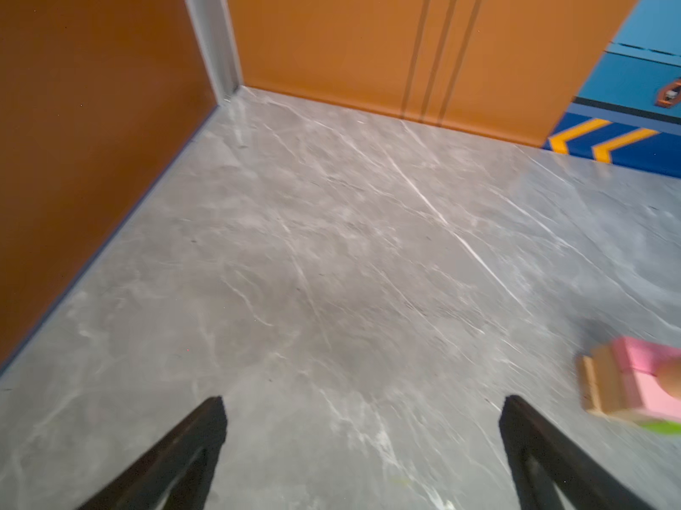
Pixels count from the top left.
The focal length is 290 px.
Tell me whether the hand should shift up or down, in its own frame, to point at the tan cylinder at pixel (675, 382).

down

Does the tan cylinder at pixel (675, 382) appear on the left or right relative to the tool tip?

right

